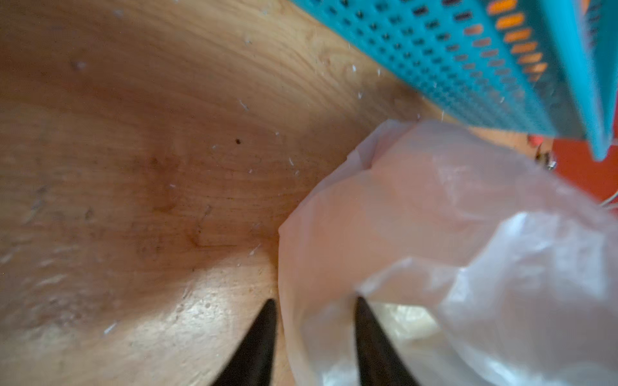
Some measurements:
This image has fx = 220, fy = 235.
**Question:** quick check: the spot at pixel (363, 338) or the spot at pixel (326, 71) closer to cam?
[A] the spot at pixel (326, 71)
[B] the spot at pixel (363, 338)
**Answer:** [B]

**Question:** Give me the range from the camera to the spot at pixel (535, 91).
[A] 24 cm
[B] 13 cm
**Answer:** [B]

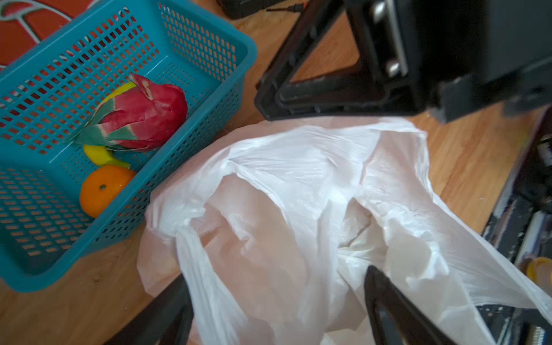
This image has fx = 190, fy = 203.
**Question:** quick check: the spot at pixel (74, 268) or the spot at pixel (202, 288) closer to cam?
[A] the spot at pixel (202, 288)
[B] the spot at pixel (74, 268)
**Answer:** [A]

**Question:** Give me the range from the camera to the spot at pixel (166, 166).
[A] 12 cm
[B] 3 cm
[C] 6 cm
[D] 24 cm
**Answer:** [D]

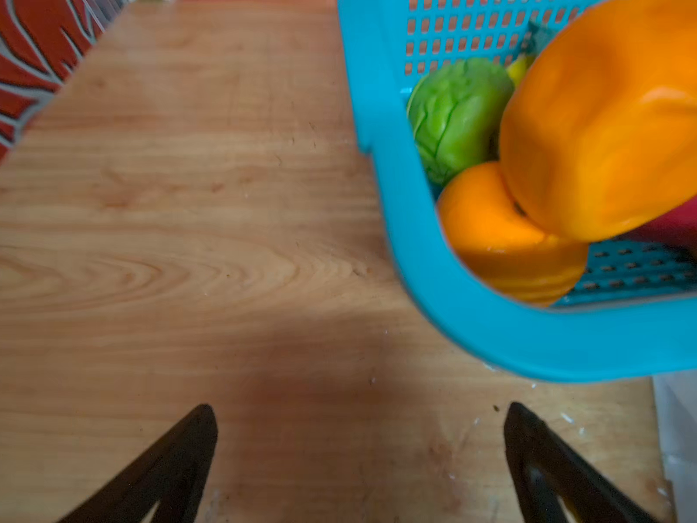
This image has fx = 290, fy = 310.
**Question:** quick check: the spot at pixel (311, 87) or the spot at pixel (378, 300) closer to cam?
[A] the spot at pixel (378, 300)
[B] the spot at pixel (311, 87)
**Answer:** [A]

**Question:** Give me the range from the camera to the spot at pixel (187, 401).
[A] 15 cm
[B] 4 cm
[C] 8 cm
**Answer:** [A]

